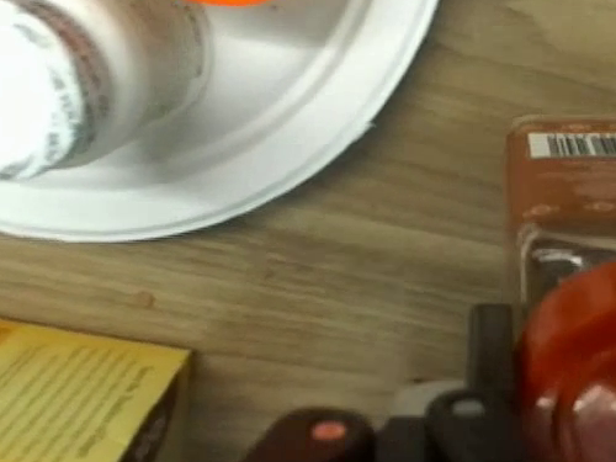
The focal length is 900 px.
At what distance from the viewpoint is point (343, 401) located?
0.31 m

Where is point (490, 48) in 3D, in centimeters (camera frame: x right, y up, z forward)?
(5.3, 5.3, 25.9)

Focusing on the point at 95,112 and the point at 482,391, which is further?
the point at 95,112

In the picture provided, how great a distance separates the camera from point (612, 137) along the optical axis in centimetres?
19.4

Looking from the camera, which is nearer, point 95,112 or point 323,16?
point 95,112

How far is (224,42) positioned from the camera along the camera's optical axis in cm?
27.4

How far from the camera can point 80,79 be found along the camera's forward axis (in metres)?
0.20

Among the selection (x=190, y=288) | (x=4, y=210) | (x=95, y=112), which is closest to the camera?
(x=95, y=112)

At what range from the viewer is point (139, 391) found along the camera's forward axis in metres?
0.29

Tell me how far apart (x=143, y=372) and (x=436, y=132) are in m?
0.12

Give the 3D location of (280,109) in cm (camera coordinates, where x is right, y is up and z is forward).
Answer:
(-0.7, 3.5, 26.5)

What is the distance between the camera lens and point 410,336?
298 millimetres

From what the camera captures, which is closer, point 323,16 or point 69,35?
point 69,35

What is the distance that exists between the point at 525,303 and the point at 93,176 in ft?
0.53

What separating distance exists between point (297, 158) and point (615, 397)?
5.77 inches

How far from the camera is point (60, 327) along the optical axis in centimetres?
32.4

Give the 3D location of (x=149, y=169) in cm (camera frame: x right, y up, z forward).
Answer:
(-4.5, 1.8, 27.7)

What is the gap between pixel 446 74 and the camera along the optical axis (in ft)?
0.87

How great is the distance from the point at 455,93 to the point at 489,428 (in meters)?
0.16

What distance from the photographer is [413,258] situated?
0.945 ft

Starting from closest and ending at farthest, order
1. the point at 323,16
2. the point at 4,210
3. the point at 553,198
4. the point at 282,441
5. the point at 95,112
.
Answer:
the point at 282,441
the point at 553,198
the point at 95,112
the point at 323,16
the point at 4,210

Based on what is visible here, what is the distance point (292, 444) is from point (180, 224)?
166 mm

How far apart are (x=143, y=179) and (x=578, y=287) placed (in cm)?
16.7
